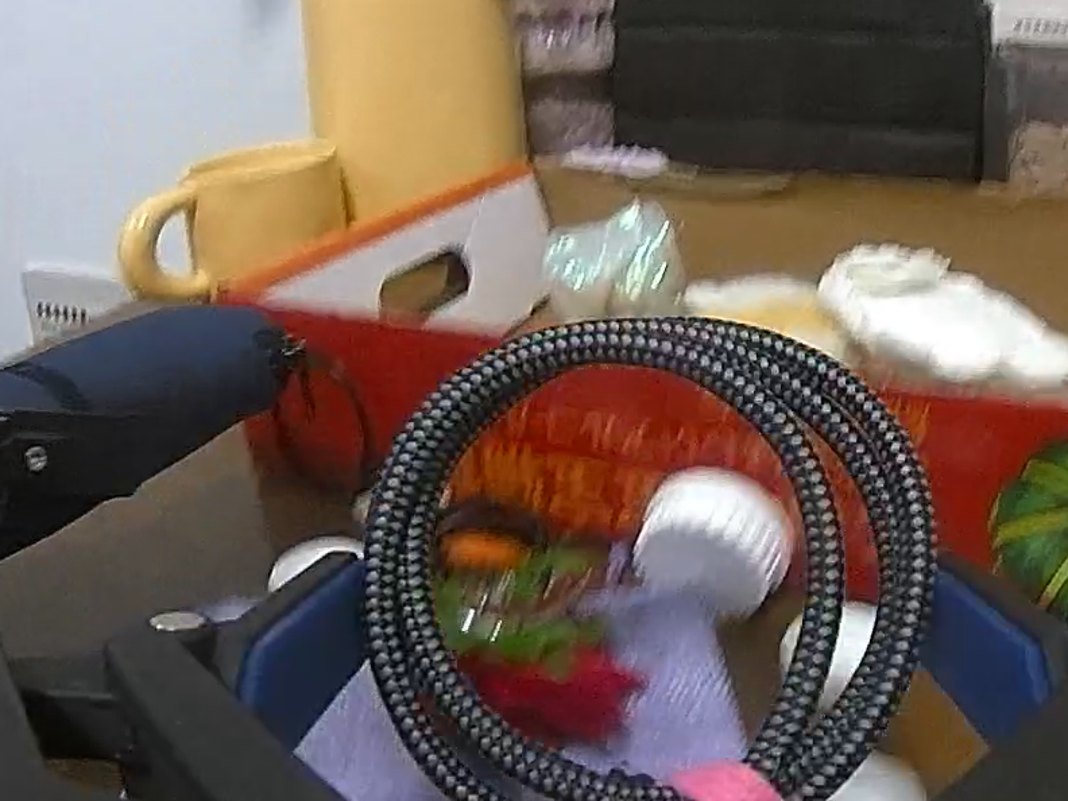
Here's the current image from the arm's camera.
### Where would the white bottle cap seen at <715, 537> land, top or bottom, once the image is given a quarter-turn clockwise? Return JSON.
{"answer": "bottom"}

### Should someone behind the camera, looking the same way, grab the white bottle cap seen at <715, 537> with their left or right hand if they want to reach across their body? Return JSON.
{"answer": "left"}

